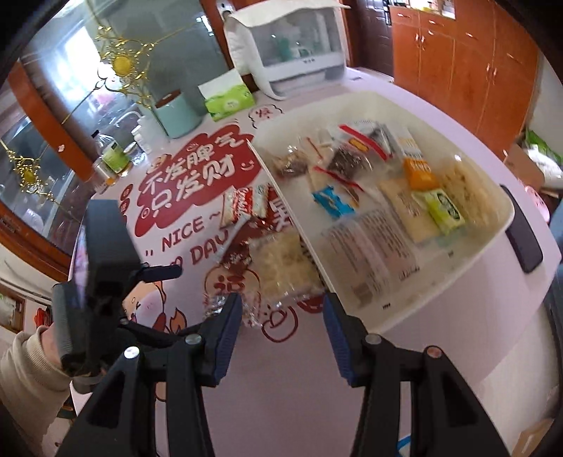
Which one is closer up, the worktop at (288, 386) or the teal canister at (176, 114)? worktop
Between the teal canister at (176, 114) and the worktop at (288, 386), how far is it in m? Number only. 0.667
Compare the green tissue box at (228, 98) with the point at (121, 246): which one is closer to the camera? point at (121, 246)
